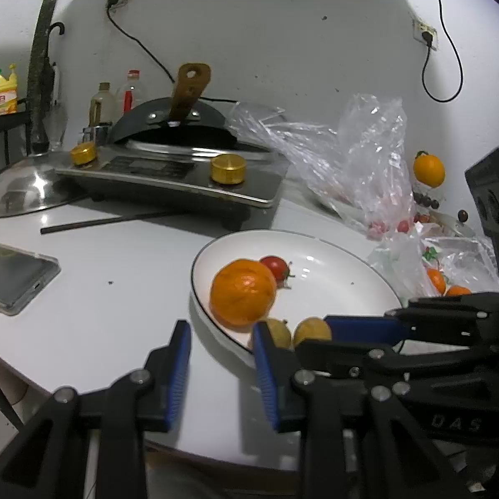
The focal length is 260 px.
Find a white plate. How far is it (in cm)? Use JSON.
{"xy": [332, 281], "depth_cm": 23.5}
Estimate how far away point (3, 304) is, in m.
0.15
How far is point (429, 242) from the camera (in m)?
0.29
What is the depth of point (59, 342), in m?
0.14
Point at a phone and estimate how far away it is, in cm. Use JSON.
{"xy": [2, 275], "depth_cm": 17.6}
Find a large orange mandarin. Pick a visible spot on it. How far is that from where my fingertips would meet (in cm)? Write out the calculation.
Where the fingertips would meet: pixel (219, 331), depth ≈ 13.1 cm
Large orange mandarin: pixel (242, 296), depth ≈ 15.2 cm
Forward = object depth − fingertip depth = 15.2 − 13.1 = 2.1 cm
Right of the fingertips ≈ 1.4 cm
Down from the fingertips ≈ -1.6 cm
Straight-line distance = √(forward² + right² + down²) = √(2.1² + 1.4² + (-1.6)²) = 3.0 cm
